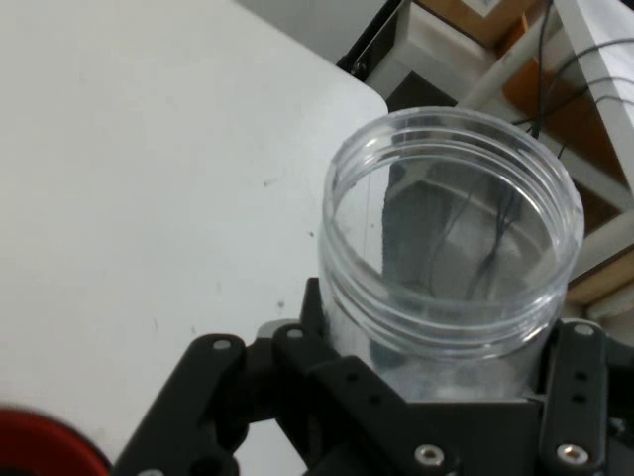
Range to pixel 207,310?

approx. 0.511 m

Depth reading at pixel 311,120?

approx. 0.722 m

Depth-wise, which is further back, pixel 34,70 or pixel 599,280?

pixel 599,280

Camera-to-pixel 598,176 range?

approx. 1.292 m

